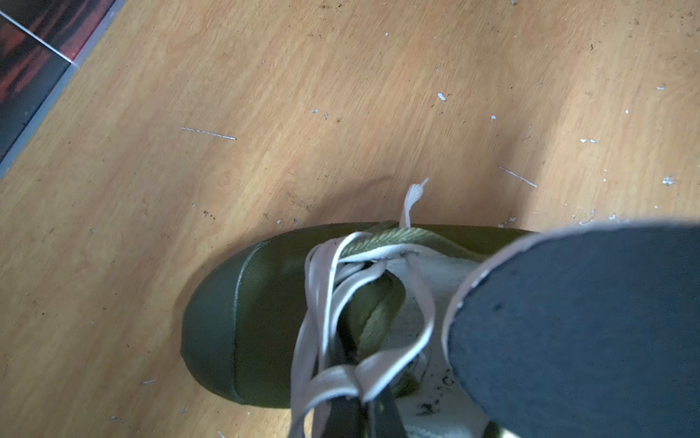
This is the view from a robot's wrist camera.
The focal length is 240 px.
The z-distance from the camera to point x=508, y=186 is 0.190 m.
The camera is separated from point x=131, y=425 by 0.169 m.
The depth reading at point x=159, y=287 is 0.183 m.
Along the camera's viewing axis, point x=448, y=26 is 0.212 m out.
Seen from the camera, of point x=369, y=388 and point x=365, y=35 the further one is point x=365, y=35.
